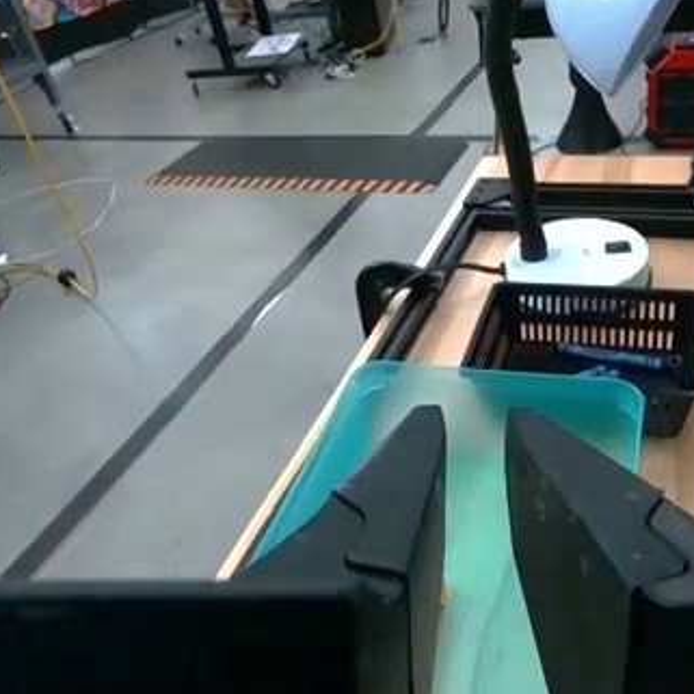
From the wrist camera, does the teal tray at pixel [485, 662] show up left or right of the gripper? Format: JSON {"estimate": "right"}
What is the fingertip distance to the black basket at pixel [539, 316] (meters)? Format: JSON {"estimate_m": 0.447}
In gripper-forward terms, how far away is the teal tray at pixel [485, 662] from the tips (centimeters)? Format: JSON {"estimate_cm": 18.2}
